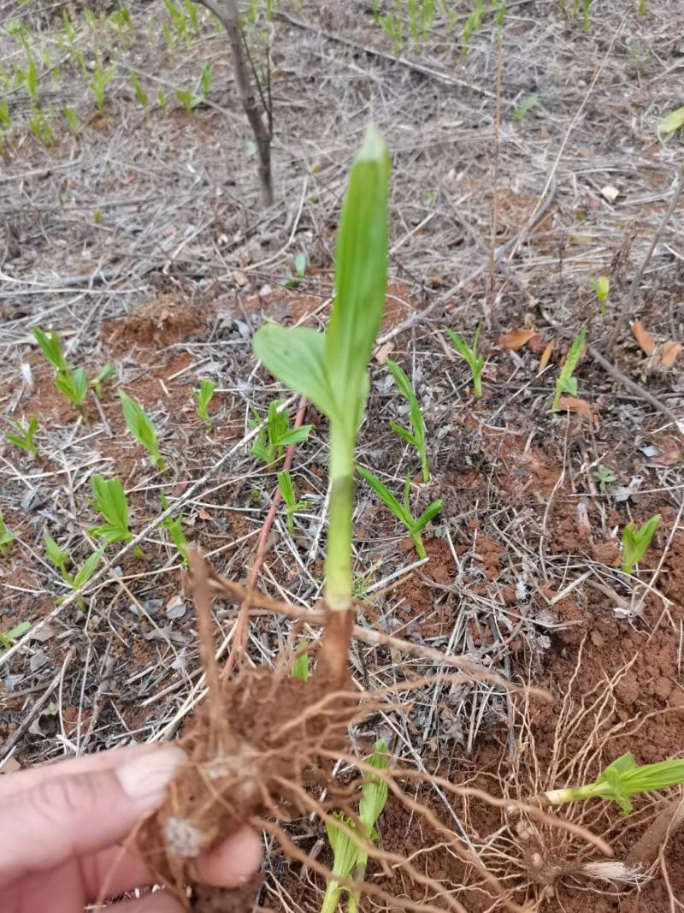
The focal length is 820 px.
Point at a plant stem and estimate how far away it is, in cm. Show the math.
Position in the image: (340, 520)
Edges: (339, 610), (342, 425)
Size in pixels = √((342 - 339)² + (610 - 425)²) = 185 px
Actual size ≈ 4.1 cm
Depth = focal length · actual size / size in pixels = 820 · 4.1 / 185 = 18.2 cm
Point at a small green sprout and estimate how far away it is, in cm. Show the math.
Position in the image: (340, 349)
Edges: (329, 608), (369, 126)
Size in pixels = √((369 - 329)² + (608 - 126)²) = 484 px
Actual size ≈ 10.3 cm
Depth = focal length · actual size / size in pixels = 820 · 10.3 / 484 = 17.5 cm
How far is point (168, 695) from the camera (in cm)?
23.6
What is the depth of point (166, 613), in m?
0.253
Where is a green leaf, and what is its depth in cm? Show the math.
Position in the image: (357, 280)
Edges: (350, 427), (374, 128)
Size in pixels = √((374 - 350)² + (427 - 128)²) = 300 px
Actual size ≈ 6.0 cm
Depth = focal length · actual size / size in pixels = 820 · 6.0 / 300 = 16.4 cm
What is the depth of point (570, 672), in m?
0.232
